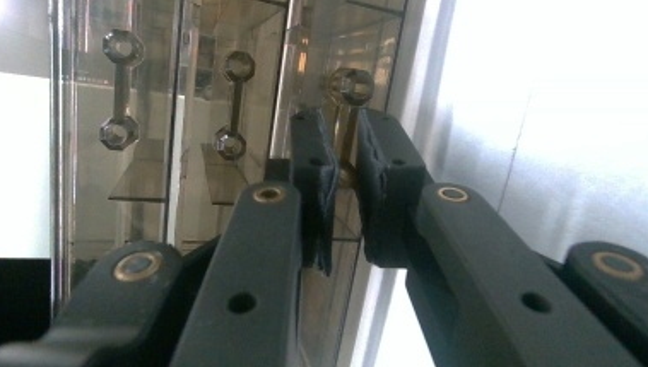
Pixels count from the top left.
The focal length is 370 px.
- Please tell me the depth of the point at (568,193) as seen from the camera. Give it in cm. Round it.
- around 7 cm
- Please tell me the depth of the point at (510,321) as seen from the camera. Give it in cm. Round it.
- around 5 cm
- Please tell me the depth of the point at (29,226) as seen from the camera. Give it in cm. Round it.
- around 125 cm
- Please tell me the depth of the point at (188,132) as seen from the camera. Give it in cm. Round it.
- around 12 cm
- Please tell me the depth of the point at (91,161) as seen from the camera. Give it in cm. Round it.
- around 11 cm
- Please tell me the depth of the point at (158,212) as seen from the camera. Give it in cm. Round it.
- around 12 cm
